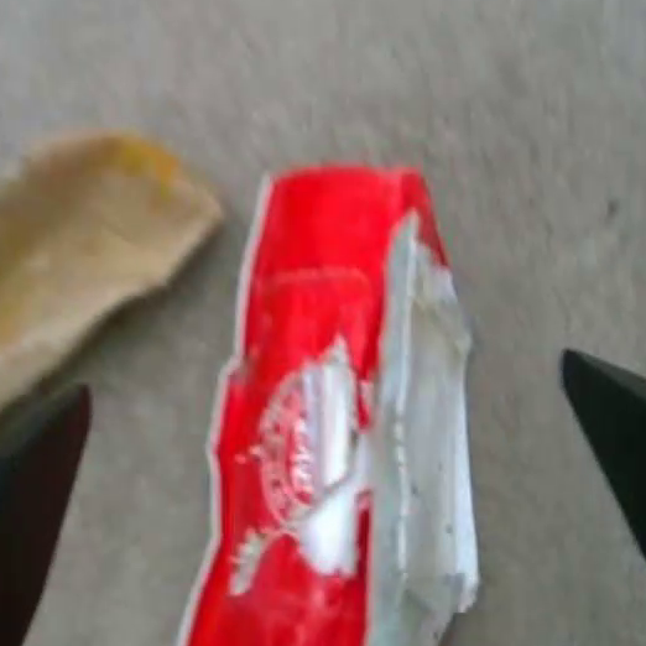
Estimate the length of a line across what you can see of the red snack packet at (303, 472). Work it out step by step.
Real span: about 8.7 cm
Edge pixels: (212, 457), (473, 501)
Span in the image = sqrt((473 - 212)^2 + (501 - 457)^2) = 265 px
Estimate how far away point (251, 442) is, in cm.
19.7
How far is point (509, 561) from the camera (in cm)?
19.3
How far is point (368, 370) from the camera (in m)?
0.18
